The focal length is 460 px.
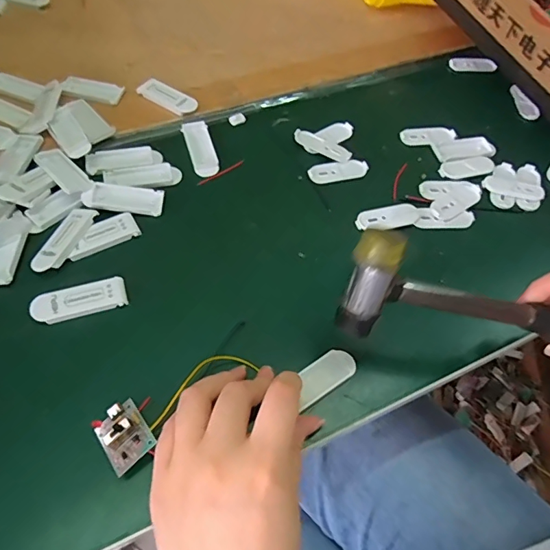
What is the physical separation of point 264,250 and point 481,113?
26.9 cm

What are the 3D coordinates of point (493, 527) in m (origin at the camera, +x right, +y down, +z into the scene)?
(0.177, 0.205, 0.375)

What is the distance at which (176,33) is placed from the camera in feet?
1.52

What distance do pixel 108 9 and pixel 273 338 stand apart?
0.39m

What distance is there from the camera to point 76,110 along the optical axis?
37.6 cm

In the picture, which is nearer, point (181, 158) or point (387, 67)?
point (181, 158)

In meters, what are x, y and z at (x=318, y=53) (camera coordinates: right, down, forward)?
(0.043, -0.220, 0.459)

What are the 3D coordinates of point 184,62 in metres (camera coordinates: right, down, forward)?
(-0.085, -0.201, 0.437)

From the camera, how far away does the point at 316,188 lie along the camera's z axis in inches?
14.67

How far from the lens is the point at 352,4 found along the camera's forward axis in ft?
1.69

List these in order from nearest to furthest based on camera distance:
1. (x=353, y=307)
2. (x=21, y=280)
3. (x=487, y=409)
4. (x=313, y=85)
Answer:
(x=353, y=307) → (x=21, y=280) → (x=313, y=85) → (x=487, y=409)

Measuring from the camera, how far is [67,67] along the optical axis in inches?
16.86

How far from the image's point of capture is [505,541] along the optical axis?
37.2 cm

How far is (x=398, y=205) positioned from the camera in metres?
0.36

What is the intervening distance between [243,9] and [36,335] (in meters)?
0.40

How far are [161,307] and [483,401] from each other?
89.3 cm

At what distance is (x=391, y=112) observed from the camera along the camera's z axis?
0.43 metres

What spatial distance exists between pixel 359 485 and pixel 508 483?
142 mm

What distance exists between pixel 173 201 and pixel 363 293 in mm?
173

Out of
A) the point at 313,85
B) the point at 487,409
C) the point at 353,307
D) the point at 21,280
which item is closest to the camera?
the point at 353,307

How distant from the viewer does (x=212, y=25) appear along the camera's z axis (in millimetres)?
476

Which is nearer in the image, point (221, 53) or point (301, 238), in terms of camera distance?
point (301, 238)

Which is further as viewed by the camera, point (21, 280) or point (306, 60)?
point (306, 60)
